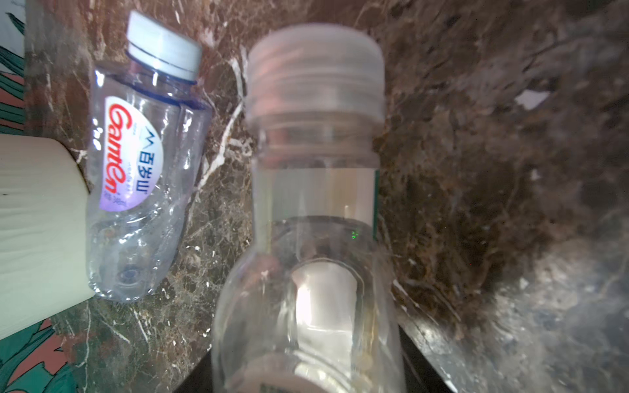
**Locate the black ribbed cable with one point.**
I don't see the black ribbed cable anywhere in the frame.

**Find the distance between pixel column 463, row 149 and the camera. A rough figure will do. Tell me briefly.**
Somewhere near 3 inches.

**Where in the image do you see a Ganten label, and how far from the camera (in inches)?**
column 142, row 170, 5 inches

**Which of these is closer to the viewer: pixel column 534, row 12 or pixel column 184, row 374? Answer in a sentence.**
Pixel column 534, row 12 is closer to the camera.

